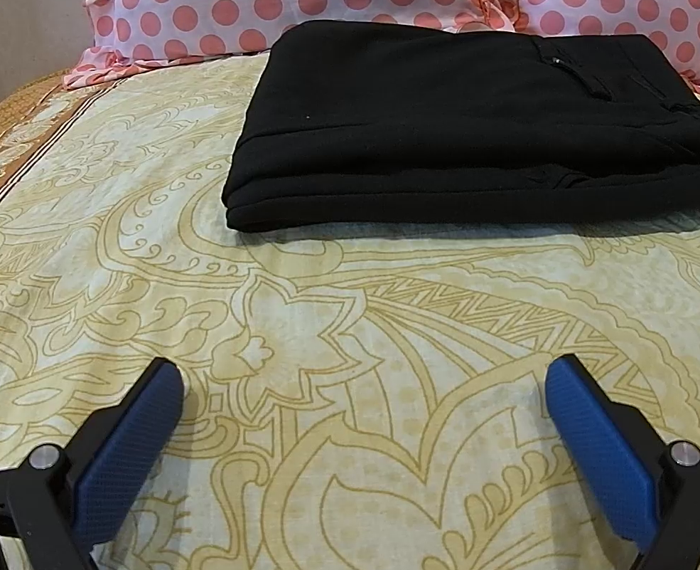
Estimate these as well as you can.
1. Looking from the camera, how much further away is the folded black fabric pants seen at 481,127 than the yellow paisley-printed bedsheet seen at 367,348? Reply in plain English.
35 millimetres behind.
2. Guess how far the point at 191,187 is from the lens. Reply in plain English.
About 196 millimetres from the camera.
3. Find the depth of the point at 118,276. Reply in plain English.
Depth: 151 millimetres.
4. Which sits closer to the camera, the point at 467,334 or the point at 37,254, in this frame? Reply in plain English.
Pretty sure it's the point at 467,334.
